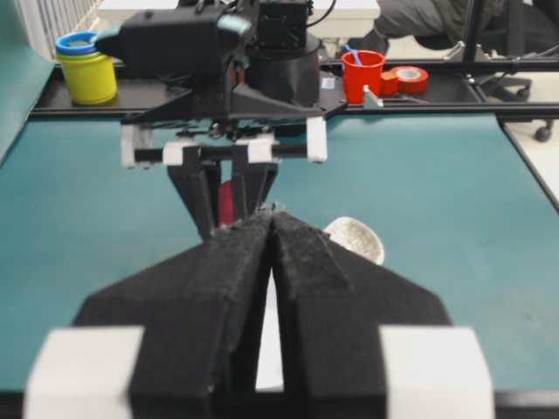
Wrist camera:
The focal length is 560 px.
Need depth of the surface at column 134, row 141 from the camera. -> 15.0 inches
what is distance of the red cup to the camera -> 30.7 inches
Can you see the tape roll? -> yes
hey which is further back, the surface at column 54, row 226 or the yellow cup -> the yellow cup
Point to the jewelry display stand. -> not visible
